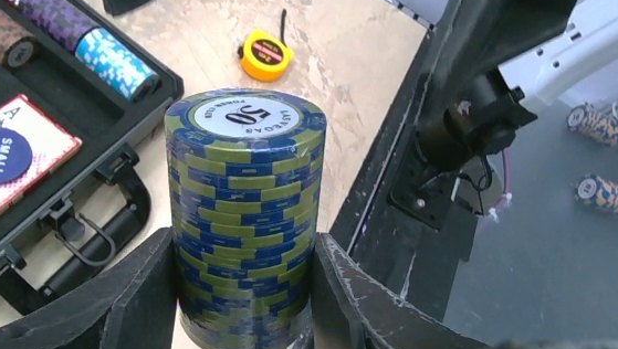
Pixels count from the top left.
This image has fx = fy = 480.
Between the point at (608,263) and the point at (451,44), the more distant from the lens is the point at (608,263).
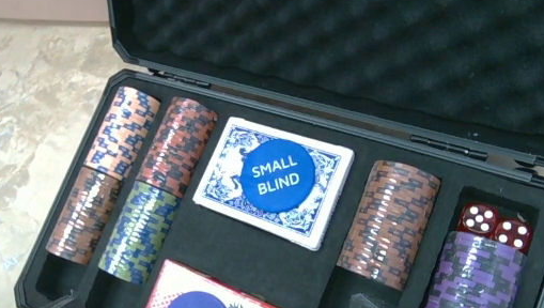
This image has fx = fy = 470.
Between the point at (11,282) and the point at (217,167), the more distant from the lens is the point at (11,282).
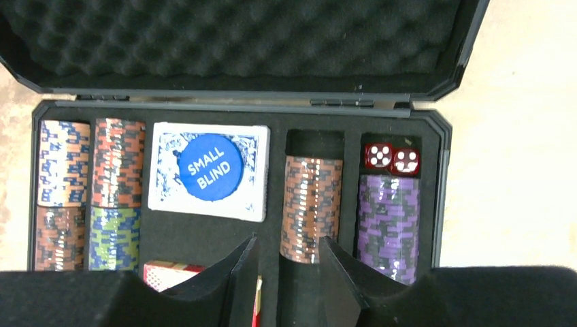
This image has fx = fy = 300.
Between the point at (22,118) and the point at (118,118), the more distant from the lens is the point at (22,118).
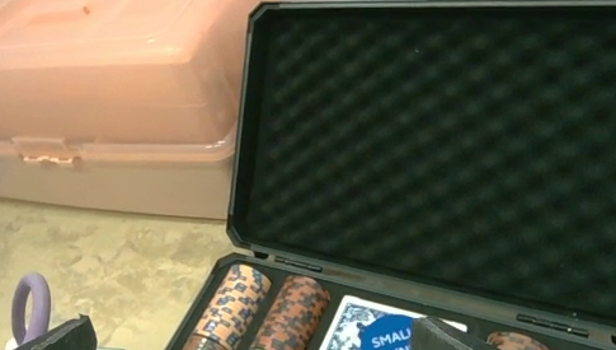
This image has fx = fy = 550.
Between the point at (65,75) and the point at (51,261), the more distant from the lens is the point at (51,261).
